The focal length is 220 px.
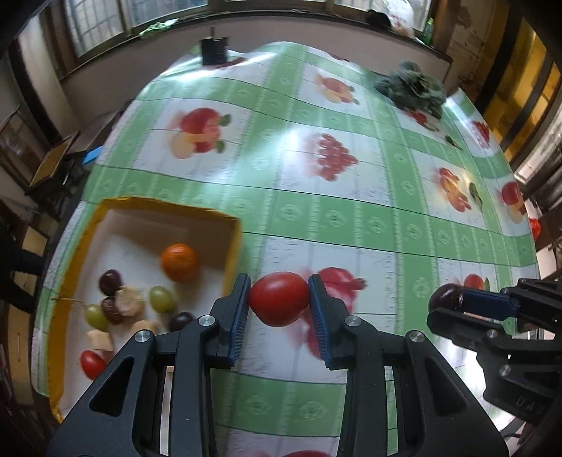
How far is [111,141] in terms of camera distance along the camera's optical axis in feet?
0.80

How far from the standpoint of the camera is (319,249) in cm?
21.4

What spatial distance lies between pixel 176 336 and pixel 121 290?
0.15 meters

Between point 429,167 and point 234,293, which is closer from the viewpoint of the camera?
point 234,293

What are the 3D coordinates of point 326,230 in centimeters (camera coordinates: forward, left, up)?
(22.3, -5.0, -0.1)

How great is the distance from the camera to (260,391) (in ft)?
0.49

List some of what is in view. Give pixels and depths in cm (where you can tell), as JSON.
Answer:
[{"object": "yellow-rimmed cardboard tray", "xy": [232, 243]}, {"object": "small red oval tomato", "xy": [279, 298], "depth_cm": 10.2}]

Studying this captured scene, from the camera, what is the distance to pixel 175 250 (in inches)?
6.88

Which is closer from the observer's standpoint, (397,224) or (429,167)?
(397,224)

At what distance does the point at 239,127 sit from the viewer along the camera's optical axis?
0.28 meters

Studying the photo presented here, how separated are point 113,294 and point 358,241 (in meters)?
0.26

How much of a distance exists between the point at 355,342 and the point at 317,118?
33.4 centimetres

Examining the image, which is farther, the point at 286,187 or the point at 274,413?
the point at 286,187

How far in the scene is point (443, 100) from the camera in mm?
319

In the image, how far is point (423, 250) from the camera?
214 mm

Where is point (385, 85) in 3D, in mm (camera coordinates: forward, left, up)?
(373, -247, 332)

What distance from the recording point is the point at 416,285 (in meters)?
0.20

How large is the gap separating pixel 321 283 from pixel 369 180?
19.9cm
